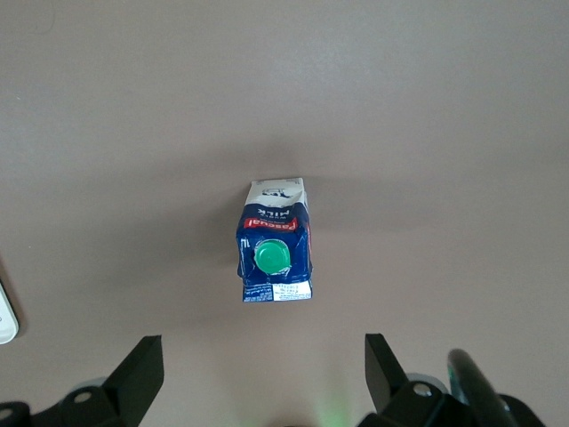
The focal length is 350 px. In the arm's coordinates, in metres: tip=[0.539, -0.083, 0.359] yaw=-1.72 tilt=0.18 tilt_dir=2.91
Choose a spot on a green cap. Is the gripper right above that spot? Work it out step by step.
Green cap: at (271, 253)
Where the gripper would land: (278, 202)
Offset right in the picture ~ -0.004 m
Offset up in the picture ~ -0.023 m
Picture right, in the arm's axes = (cos(yaw), sin(yaw)) = (cos(-1.72), sin(-1.72)) = (-0.149, -0.989)
Picture up, in the arm's axes = (-sin(yaw), cos(yaw)) = (0.989, -0.149)
Move = offset right * picture right + offset up * picture up = -0.004 * (-0.149, -0.989) + (-0.023) * (0.989, -0.149) = (-0.022, 0.007) m
Goal = tip + move = (0.539, -0.083) + (-0.022, 0.007) = (0.517, -0.076) m
Distance to move = sqrt((-0.022)**2 + 0.007**2) = 0.023 m
Lined up (within 0.02 m)? 0.023 >= 0.02, so no
